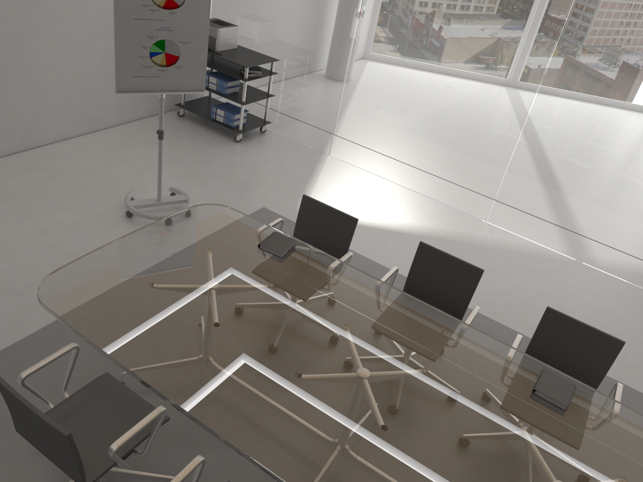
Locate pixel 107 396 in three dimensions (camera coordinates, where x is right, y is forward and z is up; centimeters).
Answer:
(-97, 252, -70)

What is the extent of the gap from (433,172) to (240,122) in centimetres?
212

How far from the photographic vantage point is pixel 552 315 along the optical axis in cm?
308

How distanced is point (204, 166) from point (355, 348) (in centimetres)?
340

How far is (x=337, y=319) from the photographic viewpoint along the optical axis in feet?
9.17

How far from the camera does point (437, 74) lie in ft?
17.3

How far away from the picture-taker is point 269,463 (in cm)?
205

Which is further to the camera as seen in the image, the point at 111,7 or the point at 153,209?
the point at 111,7

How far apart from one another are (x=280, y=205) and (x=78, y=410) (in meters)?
2.99

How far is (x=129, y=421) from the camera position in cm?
243

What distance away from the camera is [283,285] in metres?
2.95

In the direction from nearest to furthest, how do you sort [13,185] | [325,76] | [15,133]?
[13,185], [15,133], [325,76]

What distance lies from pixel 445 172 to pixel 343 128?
4.03ft

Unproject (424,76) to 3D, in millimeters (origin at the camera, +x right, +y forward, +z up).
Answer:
(988, 5361, 1581)

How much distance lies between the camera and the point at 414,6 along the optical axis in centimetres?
516

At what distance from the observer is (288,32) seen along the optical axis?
596 cm

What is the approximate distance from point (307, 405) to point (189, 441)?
36.6 inches

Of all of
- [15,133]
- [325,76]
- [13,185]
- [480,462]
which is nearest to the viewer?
[480,462]

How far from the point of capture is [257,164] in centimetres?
577

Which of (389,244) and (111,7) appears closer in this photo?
(389,244)

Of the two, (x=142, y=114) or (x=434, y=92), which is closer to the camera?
(x=434, y=92)

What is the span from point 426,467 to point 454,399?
415 millimetres

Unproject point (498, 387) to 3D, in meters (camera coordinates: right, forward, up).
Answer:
(0.83, 2.59, -0.68)
